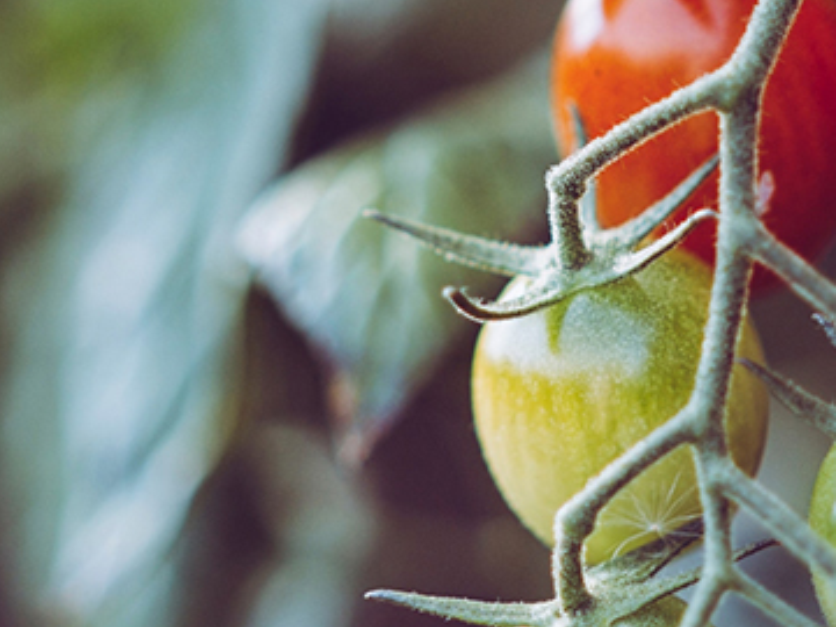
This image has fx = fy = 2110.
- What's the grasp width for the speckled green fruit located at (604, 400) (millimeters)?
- 25 mm
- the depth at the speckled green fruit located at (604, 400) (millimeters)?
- 179 mm
